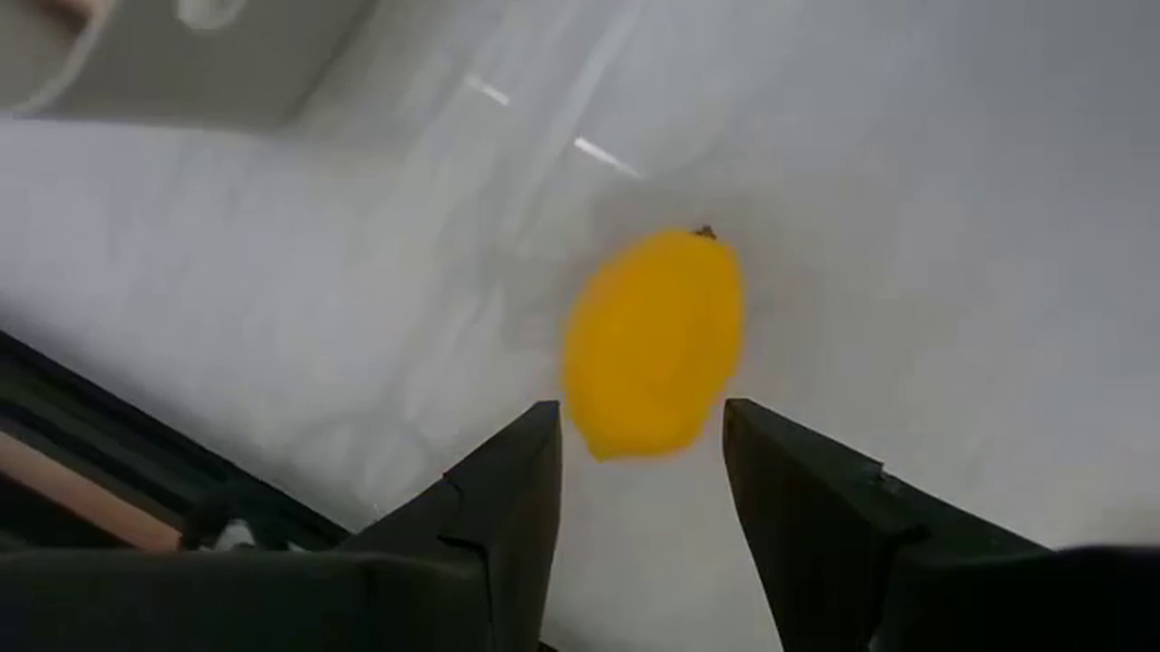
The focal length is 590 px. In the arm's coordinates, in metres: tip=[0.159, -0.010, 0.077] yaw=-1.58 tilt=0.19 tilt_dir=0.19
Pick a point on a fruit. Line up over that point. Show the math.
Fruit: pixel (655, 345)
Spot straight below the gripper: (630, 371)
Offset right in the picture ≈ 0.006 m
Offset up in the picture ≈ 0.007 m
Picture right, in the arm's axes = (cos(yaw), sin(yaw)) = (cos(-1.58), sin(-1.58)) = (-0.009, -1.000)
Picture up, in the arm's axes = (-sin(yaw), cos(yaw)) = (1.000, -0.009)
Move = offset right × picture right + offset up × picture up = 0.006 × (-0.009, -1.000) + 0.007 × (1.000, -0.009) = (0.007, -0.006) m
Target = tip + move = (0.159, -0.010) + (0.007, -0.006) = (0.166, -0.016) m
Length of the move = √(0.007² + (-0.006)²) = 0.009 m
Already lined up (within 0.02 m)? 0.009 < 0.02, so yes
